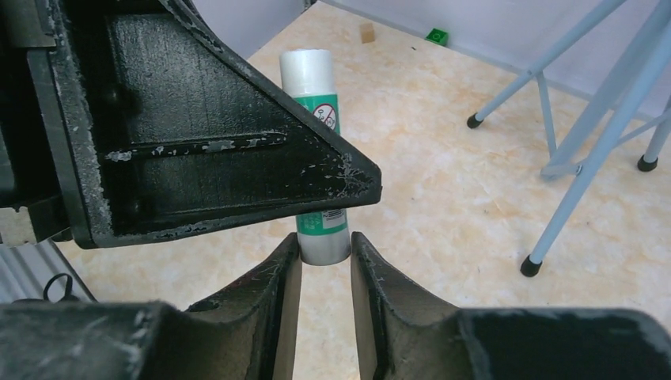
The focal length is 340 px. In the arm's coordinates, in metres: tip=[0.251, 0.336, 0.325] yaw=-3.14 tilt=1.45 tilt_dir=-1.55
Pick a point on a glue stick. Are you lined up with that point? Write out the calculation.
Glue stick: at (306, 66)
Spot straight below the gripper: (326, 239)
Error right in the picture ≈ 0.003 m
Error up in the picture ≈ 0.031 m
Picture right, in the arm's axes = (cos(yaw), sin(yaw)) = (cos(-3.14), sin(-3.14)) = (-1.000, -0.002)
Picture up, in the arm's axes = (-sin(yaw), cos(yaw)) = (0.002, -1.000)
Move = error right × picture right + error up × picture up = 0.003 × (-1.000, -0.002) + 0.031 × (0.002, -1.000) = (-0.003, -0.031) m
Goal = tip + move = (0.251, 0.336) + (-0.003, -0.031) = (0.248, 0.305) m
Distance to move = √((-0.003)² + (-0.031)²) = 0.031 m
Lined up (within 0.02 m)? 0.031 ≥ 0.02, so no
